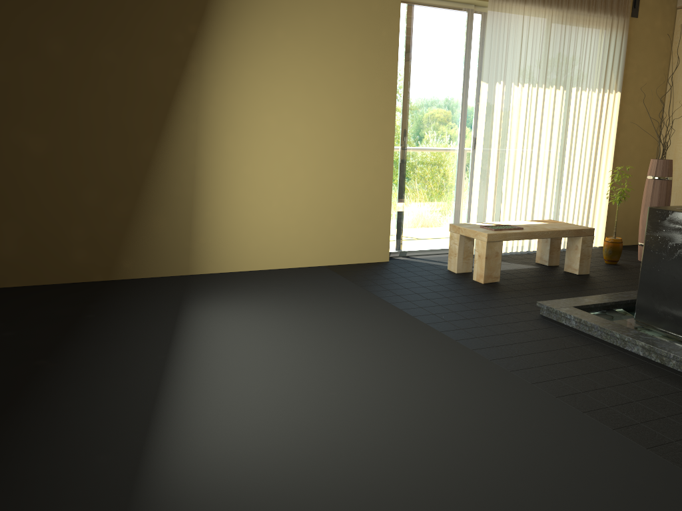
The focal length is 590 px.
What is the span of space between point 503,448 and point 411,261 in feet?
10.6

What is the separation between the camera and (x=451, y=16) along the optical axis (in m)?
5.33

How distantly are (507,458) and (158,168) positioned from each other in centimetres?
328

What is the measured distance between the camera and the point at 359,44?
4.84m

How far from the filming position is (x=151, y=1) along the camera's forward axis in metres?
4.16

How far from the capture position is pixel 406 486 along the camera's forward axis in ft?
6.34

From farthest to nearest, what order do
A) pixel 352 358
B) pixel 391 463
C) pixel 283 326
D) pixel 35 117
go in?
pixel 35 117
pixel 283 326
pixel 352 358
pixel 391 463

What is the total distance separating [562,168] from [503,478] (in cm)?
452

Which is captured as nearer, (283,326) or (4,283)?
(283,326)

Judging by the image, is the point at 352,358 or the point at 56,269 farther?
the point at 56,269

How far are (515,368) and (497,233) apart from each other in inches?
71.8

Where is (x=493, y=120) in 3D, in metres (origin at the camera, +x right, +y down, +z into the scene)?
(1.41, -1.16, 5.46)

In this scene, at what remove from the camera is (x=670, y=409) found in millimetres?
2542

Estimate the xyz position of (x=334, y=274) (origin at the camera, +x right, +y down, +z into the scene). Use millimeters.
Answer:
(-51, 227, 4791)

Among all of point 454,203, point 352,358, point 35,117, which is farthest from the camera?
point 454,203

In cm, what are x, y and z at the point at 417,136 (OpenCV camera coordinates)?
(70, -101, 541)

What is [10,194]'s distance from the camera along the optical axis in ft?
13.2

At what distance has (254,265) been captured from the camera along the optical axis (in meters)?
4.83

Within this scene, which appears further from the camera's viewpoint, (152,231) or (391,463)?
(152,231)

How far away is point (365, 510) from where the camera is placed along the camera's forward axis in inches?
70.9

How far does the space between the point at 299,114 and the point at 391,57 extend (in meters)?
0.96

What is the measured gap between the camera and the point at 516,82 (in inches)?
216

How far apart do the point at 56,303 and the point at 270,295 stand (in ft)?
4.51
